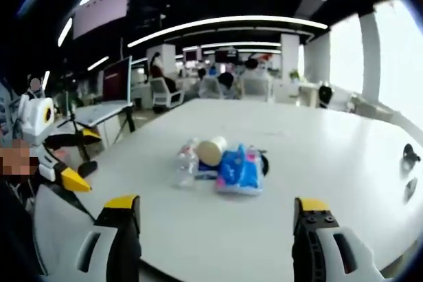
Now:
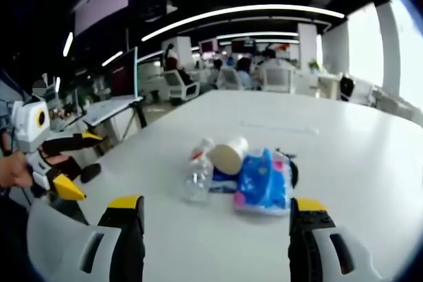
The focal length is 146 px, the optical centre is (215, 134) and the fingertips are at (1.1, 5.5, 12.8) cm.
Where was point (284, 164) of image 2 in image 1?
[256, 157]
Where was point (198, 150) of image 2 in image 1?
[185, 146]
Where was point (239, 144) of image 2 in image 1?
[219, 141]
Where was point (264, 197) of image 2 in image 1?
[240, 180]
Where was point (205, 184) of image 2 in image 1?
[192, 172]
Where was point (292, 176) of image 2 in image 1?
[263, 166]
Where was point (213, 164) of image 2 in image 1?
[199, 157]
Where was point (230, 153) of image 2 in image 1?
[212, 148]
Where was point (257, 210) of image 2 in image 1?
[234, 190]
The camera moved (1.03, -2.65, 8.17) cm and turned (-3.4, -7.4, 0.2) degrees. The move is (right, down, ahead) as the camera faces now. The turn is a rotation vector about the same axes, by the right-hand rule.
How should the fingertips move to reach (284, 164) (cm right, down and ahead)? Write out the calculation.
In image 1: (256, 157)
Lens distortion: too large to triangulate
Depth ≈ 28.3 cm
Right of the camera ≈ 14.9 cm
Down from the camera ≈ 6.5 cm
From the fingertips = (right, down, depth) − fingertips = (14.9, 6.5, 28.3) − (1.1, 5.5, 12.8) = (13.8, 1.0, 15.5) cm
Would the fingertips close on that exact spot? no
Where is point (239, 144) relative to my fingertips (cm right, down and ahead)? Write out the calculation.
In image 1: (219, 141)
Lens distortion: small
Corrected for the turn = (219, 141) rotated by (3.4, 7.4, -0.2) degrees = (238, 132)
Shift in y = 132 − 144 = -12 px
Pixels from centre = 132 − 134 = -2 px
Depth = (focal length × move down − pixels from centre × move ahead) / shift = (146 × (-2.65) − (-2) × 8.17) / (-12) = (-386.9 − (-16.34)) / (-12) = -370.56 / (-12) = 30.9 cm
Right of the camera = (x − centre x) × depth / focal length = (239 − 215) × 30.9 / 146 = 5.1 cm
Down from the camera = (y − centre y) × depth / focal length = (144 − 134) × 30.9 / 146 = 2.1 cm
From the fingertips = (right, down, depth) − fingertips = (5.1, 2.1, 30.9) − (1.1, 5.5, 12.8) = (4.0, -3.4, 18.1) cm
Would the fingertips close on that exact spot? no
